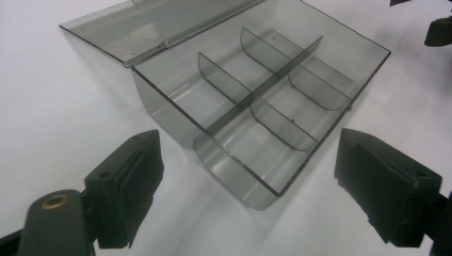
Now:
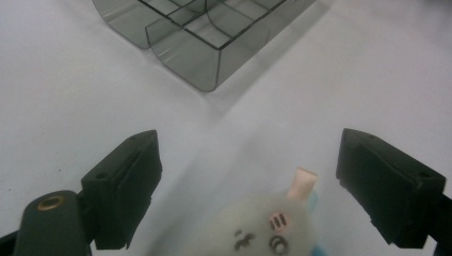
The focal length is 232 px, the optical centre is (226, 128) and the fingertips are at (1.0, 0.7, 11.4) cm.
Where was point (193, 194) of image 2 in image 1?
out of view
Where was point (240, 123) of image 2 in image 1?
[285, 245]
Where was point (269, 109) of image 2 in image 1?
[313, 226]
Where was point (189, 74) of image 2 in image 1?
[231, 182]
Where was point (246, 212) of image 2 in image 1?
out of view
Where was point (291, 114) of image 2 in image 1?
[336, 234]
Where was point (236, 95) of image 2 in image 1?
[280, 207]
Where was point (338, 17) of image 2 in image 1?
[377, 106]
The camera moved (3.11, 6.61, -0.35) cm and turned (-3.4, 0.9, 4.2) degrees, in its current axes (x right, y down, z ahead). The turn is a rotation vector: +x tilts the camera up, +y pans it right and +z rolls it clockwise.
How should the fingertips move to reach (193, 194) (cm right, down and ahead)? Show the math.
Same point in image 1: out of view, so can't triangulate
Depth ≈ 12.8 cm
Right of the camera = (x - centre x) · depth / focal length = (193 - 226) · 12.8 / 232 = -1.8 cm
Down from the camera = (y - centre y) · depth / focal length = (194 - 128) · 12.8 / 232 = 3.6 cm
Offset = (right, down, depth) - fingertips = (-1.8, 3.6, 12.8) - (1.0, 0.7, 11.4) = (-2.8, 2.9, 1.4) cm
Between the fingers? no
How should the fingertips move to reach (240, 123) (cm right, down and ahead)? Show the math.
Same point in image 1: (285, 245)
Lens distortion: small
With the camera's turn undone = (285, 245) rotated by (3.4, -0.9, -4.2) degrees = (287, 223)
Disparity in y = 223 - 123 = 100 px
Pixels from centre = 223 - 128 = 95 px
Depth = (focal length · move down - pixels from centre · move ahead) / disparity = (232 · 6.61 - 95 · (-0.35)) / 100 = (1533.52 - (-33.25)) / 100 = 1566.77 / 100 = 15.7 cm
Right of the camera = (x - centre x) · depth / focal length = (240 - 226) · 15.7 / 232 = 0.9 cm
Down from the camera = (y - centre y) · depth / focal length = (123 - 128) · 15.7 / 232 = -0.3 cm
Offset = (right, down, depth) - fingertips = (0.9, -0.3, 15.7) - (1.0, 0.7, 11.4) = (-0.1, -1.0, 4.3) cm
Between the fingers? no
